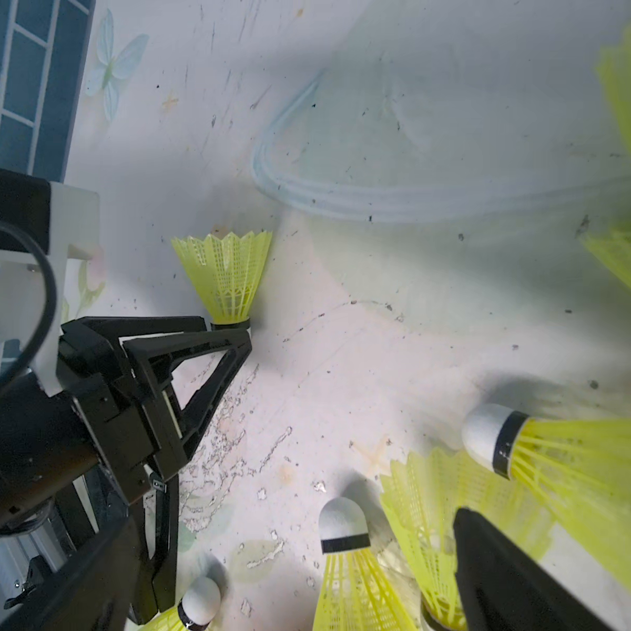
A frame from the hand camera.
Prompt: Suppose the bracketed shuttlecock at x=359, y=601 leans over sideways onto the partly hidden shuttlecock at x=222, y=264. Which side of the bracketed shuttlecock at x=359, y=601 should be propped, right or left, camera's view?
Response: left

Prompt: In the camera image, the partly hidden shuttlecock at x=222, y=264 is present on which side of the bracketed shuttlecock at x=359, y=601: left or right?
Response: left

